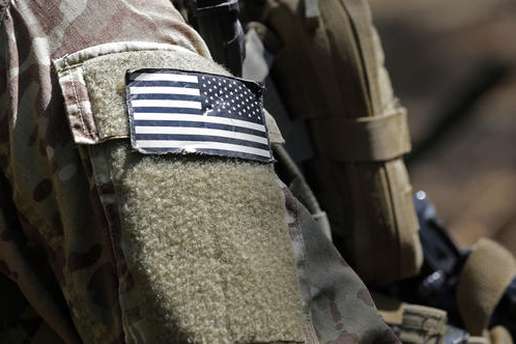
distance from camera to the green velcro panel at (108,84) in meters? ~0.653 metres
